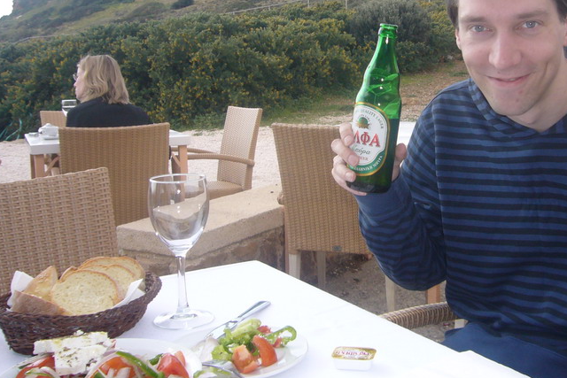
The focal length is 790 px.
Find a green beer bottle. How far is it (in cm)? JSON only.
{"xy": [376, 117], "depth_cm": 104.1}
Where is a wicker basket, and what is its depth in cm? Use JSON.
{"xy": [69, 325], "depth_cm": 83.7}
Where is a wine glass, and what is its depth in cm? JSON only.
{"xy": [178, 235], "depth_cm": 91.9}
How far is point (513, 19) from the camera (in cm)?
108.8
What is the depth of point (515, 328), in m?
1.153
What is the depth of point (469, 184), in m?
1.185
